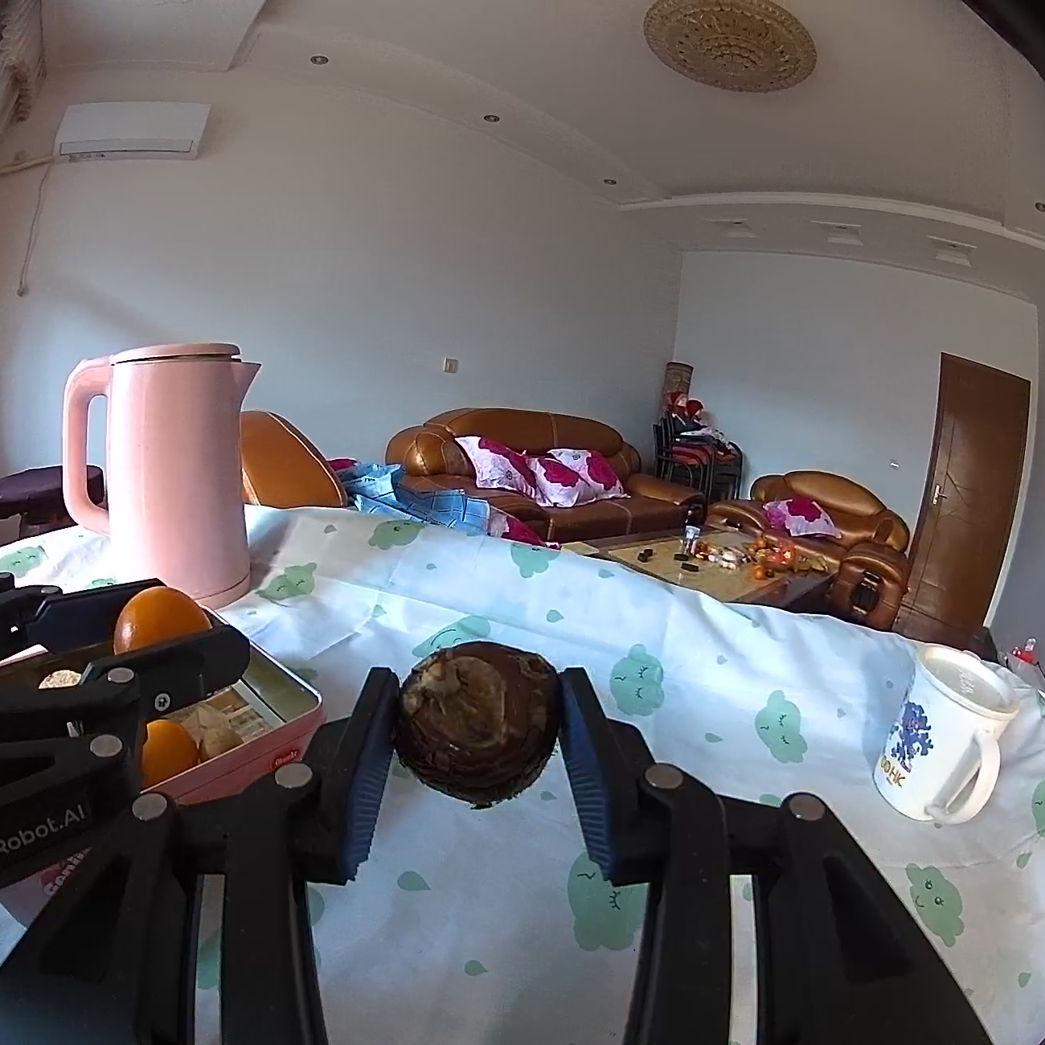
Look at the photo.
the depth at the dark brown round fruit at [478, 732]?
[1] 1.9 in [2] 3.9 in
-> [2] 3.9 in
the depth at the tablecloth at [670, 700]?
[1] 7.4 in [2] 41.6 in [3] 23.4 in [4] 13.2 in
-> [4] 13.2 in
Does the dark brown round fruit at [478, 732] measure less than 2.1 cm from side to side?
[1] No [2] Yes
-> [1] No
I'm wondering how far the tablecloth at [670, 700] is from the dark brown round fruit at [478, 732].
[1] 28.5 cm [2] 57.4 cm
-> [1] 28.5 cm
